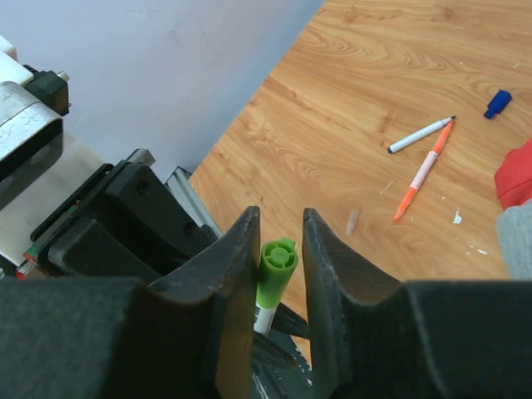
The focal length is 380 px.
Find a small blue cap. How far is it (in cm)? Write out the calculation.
Pixel: (501, 100)
Edges: (486, 118), (507, 91)
Span in pixels = sqrt((507 - 486)**2 + (118 - 91)**2) = 34 px
True span ~ 3.5 cm
Distance from the camera = focal length * true span / span in pixels = 380 * 3.5 / 34 = 39.1 cm
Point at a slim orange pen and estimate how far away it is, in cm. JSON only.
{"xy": [433, 154], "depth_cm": 42.7}
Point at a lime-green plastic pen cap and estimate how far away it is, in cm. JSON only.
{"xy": [279, 257], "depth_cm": 11.9}
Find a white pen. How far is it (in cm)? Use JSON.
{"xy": [439, 124], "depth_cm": 44.1}
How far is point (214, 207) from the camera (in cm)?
65.9
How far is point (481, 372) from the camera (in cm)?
2.9
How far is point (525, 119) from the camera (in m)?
0.386
